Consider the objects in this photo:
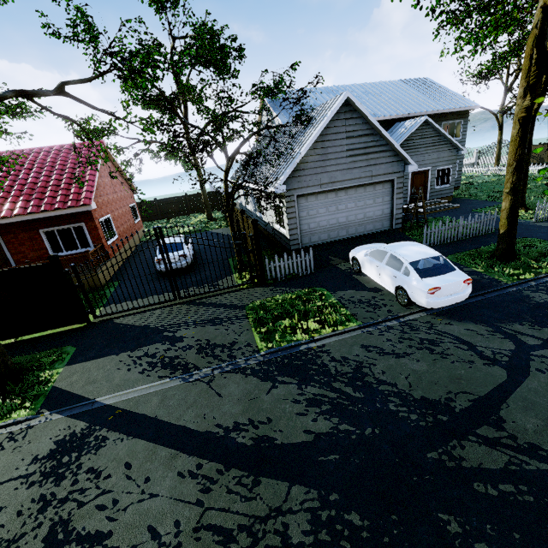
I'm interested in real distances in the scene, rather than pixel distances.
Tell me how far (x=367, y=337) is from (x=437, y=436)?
2911 mm

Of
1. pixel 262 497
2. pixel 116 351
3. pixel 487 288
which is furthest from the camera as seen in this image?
pixel 487 288

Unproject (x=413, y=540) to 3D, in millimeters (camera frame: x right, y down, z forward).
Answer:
(1772, 3377, 3469)

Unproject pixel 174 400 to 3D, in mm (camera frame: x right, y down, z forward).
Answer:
(-2254, 2854, 6191)

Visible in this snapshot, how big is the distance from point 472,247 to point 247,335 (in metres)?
10.6

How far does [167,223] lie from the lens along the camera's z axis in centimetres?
2859

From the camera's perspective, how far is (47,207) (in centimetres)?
1264

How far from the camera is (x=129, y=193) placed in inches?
849

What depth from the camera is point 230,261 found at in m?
14.1

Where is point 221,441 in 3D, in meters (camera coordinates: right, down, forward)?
(-0.98, 3.11, 5.09)

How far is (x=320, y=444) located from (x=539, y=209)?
16513mm

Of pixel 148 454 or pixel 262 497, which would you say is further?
pixel 148 454

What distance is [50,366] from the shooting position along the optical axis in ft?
25.8

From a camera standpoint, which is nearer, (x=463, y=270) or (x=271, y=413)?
(x=271, y=413)

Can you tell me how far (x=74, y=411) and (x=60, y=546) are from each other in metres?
2.95

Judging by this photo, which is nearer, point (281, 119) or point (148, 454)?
point (148, 454)

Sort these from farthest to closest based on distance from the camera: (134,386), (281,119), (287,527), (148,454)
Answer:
(281,119) → (134,386) → (148,454) → (287,527)

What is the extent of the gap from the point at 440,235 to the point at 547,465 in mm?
11480

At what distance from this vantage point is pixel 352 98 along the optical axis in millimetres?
11141

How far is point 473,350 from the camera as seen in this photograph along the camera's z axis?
21.0 feet

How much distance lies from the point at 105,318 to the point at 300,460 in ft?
28.8

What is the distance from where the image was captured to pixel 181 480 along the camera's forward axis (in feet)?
14.8

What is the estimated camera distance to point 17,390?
23.4ft
